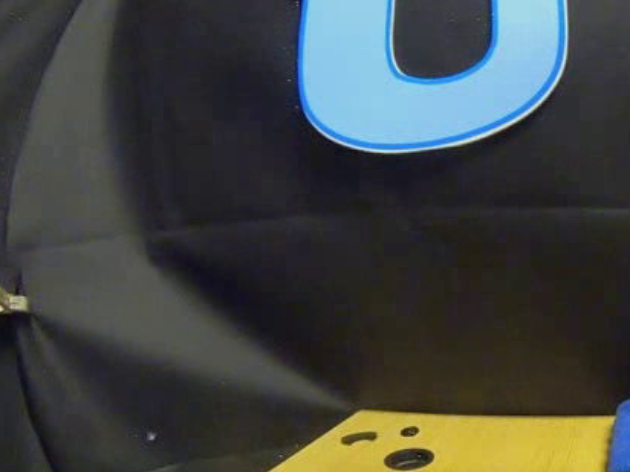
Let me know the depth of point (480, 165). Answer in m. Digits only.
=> 0.445
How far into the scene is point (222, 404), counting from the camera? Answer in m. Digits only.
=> 0.671
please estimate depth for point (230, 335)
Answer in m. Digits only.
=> 0.658
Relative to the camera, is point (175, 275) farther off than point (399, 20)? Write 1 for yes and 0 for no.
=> 1
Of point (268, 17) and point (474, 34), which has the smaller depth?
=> point (474, 34)
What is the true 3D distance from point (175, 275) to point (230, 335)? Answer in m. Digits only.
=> 0.123
